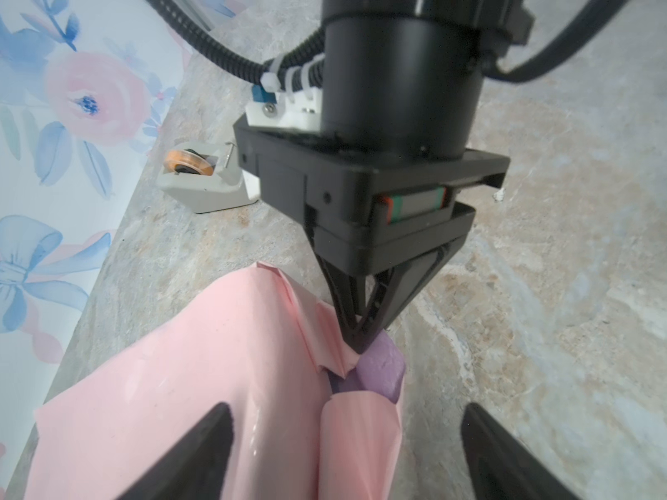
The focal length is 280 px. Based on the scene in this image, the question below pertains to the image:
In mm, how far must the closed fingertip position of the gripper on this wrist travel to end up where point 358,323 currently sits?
54

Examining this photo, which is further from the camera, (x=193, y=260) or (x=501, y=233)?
(x=193, y=260)

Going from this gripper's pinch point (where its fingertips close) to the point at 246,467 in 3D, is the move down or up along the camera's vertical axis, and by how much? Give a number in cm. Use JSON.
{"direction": "down", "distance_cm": 2.5}

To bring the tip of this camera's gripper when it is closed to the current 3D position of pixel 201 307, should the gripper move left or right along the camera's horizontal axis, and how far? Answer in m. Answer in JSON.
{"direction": "left", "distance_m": 0.077}

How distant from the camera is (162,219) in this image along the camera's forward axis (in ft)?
1.31

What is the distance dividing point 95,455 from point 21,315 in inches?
14.85

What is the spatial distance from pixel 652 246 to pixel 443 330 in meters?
0.11

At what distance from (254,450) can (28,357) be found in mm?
492

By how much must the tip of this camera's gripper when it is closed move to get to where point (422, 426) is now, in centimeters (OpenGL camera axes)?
(4.5, -4.0, -6.0)

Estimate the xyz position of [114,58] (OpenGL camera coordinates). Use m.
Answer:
(-0.364, 0.299, -0.499)

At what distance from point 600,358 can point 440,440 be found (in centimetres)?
8.7

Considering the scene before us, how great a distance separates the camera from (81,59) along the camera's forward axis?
466 mm

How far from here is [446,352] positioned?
0.16 m

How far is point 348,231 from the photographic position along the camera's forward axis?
0.242ft

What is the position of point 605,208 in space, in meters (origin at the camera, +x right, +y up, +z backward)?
(0.148, 0.021, -0.143)

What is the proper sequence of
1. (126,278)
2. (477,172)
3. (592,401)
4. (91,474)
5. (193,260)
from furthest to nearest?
(126,278)
(193,260)
(91,474)
(592,401)
(477,172)

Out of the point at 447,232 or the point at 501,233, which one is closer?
the point at 447,232

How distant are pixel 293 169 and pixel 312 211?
12 mm

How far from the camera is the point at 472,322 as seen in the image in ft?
0.52

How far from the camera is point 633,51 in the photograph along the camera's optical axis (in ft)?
0.53

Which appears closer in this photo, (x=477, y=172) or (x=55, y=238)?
(x=477, y=172)

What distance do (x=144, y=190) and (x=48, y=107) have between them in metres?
0.16

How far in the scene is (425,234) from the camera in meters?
0.09

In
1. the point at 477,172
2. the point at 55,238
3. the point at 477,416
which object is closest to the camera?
the point at 477,416

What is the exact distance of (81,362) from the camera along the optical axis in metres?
0.38

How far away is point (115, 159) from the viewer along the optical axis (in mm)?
497

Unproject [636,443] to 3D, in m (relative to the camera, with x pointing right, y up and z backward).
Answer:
(0.130, -0.077, -0.110)
